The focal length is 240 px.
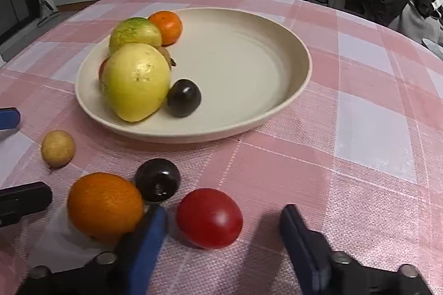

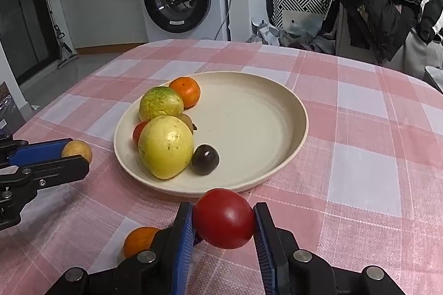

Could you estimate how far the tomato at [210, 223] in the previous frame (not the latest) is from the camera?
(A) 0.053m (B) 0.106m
(B)

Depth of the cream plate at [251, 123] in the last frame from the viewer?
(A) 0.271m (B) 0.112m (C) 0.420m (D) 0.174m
(A)

